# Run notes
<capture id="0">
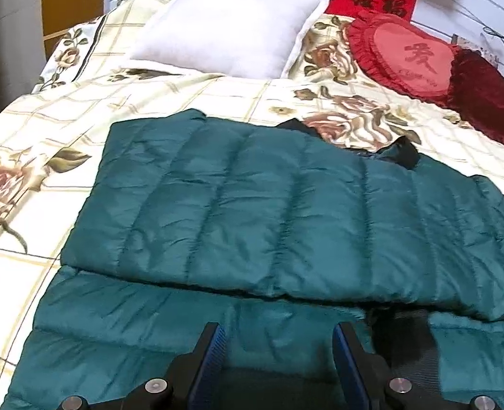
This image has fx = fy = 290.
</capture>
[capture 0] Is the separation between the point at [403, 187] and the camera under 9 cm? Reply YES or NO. NO
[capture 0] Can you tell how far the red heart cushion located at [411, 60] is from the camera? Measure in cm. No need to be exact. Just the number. 78
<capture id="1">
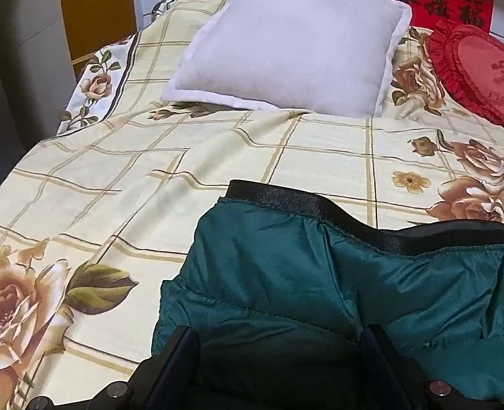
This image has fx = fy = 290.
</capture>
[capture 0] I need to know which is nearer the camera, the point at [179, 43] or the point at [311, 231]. point at [311, 231]
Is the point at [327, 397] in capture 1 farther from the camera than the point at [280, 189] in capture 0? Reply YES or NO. NO
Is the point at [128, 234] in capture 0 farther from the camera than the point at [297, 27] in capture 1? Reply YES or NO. NO
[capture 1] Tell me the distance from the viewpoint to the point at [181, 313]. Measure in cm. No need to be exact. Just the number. 13
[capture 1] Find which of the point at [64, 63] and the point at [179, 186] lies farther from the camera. point at [64, 63]
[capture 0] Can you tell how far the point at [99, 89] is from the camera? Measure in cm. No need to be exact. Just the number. 54
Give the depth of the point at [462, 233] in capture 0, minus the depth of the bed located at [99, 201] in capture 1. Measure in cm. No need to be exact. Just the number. -10
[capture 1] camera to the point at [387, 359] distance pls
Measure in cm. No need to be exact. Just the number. 8
